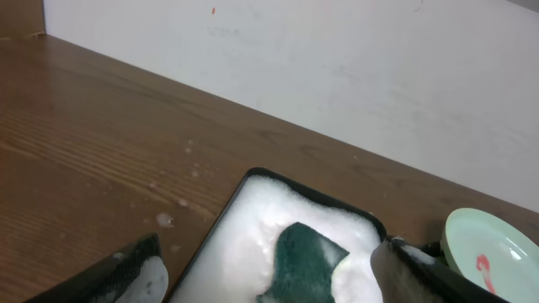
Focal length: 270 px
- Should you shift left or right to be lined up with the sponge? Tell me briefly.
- Confirmed: right.
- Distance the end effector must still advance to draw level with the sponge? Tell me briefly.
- 12.8 centimetres forward.
